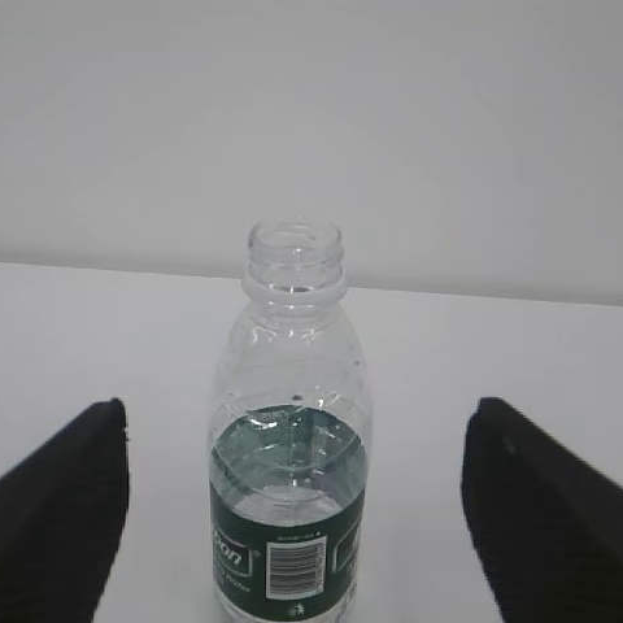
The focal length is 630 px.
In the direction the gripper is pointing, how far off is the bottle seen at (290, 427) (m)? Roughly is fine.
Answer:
Around 0.07 m forward.
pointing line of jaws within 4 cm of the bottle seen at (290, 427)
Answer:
Nope
